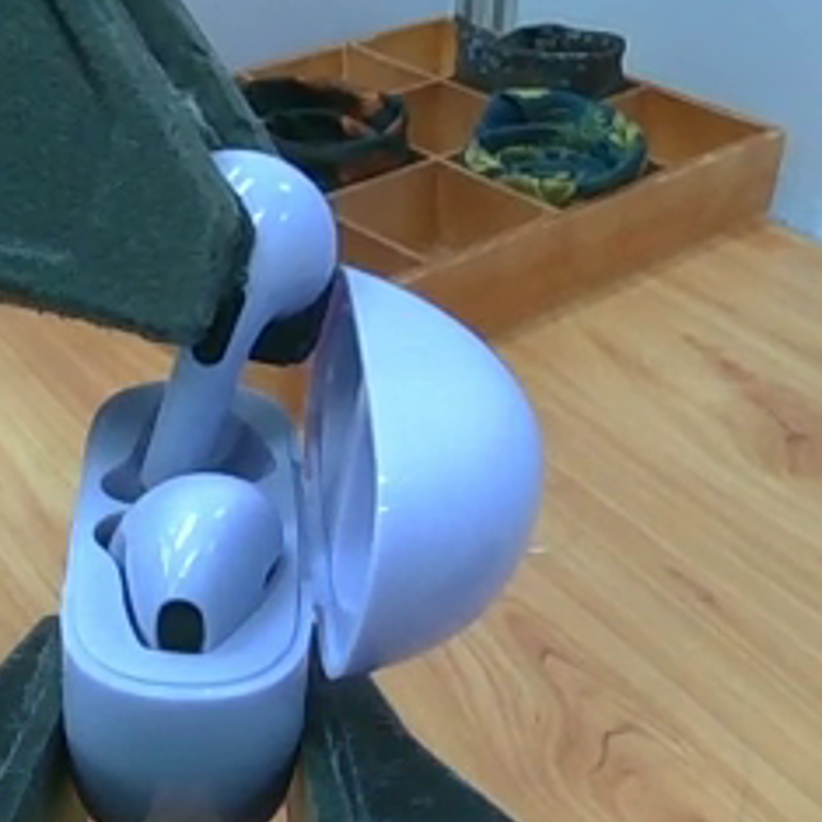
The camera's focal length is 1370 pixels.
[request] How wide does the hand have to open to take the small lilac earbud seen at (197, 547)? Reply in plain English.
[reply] It's about 1.3 cm across.
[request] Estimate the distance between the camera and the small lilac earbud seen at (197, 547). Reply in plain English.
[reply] It's roughly 10.7 cm from the lens.
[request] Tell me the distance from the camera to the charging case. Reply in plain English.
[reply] 10.1 cm from the camera.
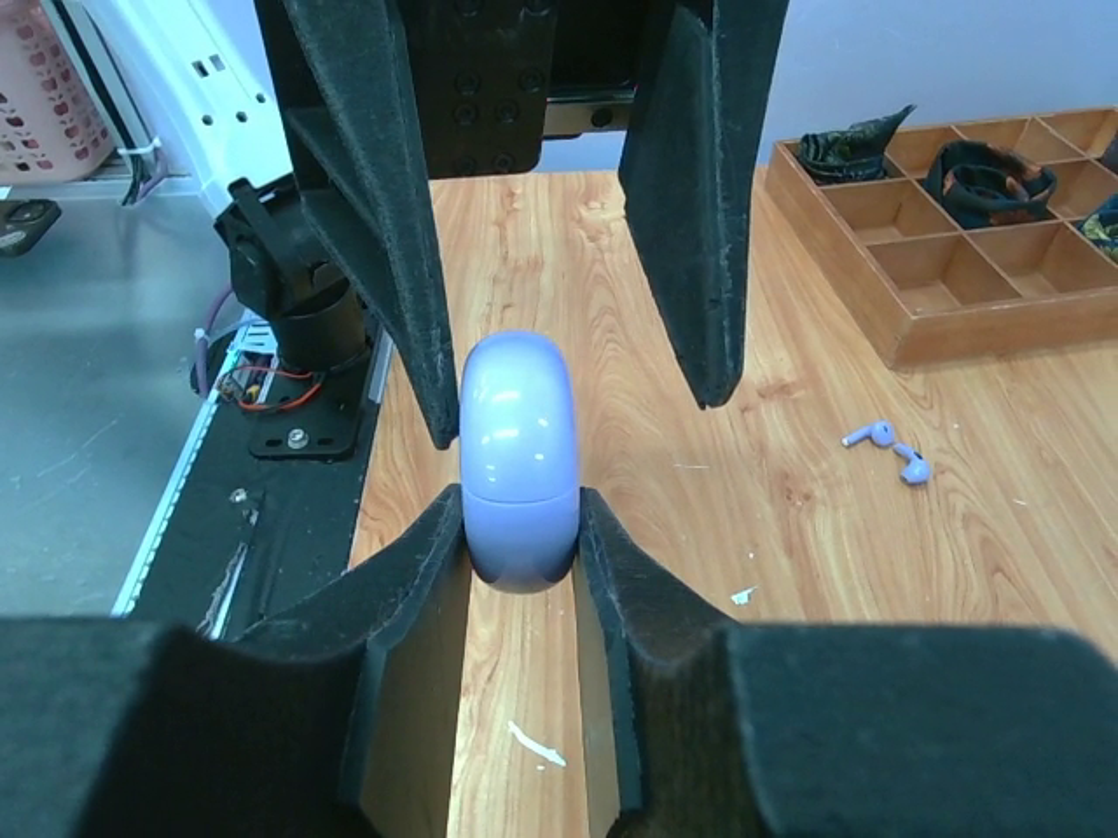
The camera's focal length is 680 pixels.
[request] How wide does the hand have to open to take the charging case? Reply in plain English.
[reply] It's about 2.0 cm across.
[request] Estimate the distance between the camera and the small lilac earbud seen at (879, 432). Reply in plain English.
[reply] It's roughly 44.3 cm from the lens.
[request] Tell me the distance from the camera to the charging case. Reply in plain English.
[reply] 11.0 cm from the camera.
